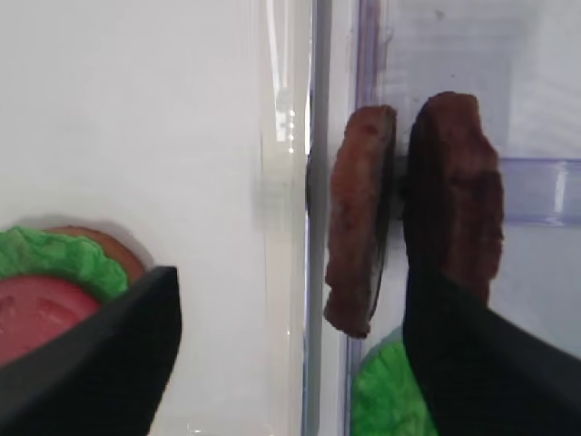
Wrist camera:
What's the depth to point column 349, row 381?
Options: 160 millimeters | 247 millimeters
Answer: 247 millimeters
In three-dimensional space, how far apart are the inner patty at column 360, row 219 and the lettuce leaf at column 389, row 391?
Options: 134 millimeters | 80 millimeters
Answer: 134 millimeters
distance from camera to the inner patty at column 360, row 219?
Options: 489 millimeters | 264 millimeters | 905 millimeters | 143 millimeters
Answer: 143 millimeters
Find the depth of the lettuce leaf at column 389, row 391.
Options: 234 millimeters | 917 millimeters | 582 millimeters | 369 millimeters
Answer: 234 millimeters
